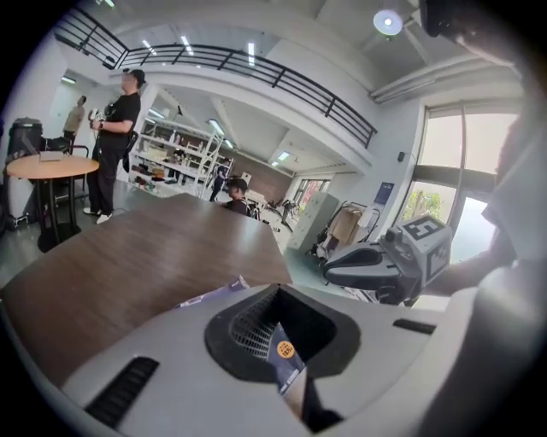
Operator: At what distance from the camera does the seated person located at column 235, row 195 appear?
Robot: 1.43 m.
Operator: Please tell me the depth of pixel column 247, row 132 as seen from the camera.
Robot: Maybe 3.91 m.
Operator: Pixel column 238, row 235 — depth?
Robot: Maybe 0.71 m.
Operator: Can you tell how far pixel column 291, row 120 is from the camera?
Robot: The depth is 2.09 m.
Operator: Camera distance of pixel column 325, row 239?
Robot: Estimated at 2.82 m.
Operator: is the camera less than 1.1 m away from pixel column 358, row 136
Robot: No.
Operator: Give me the range from the camera to pixel column 349, row 240.
Robot: 2.40 m or so.
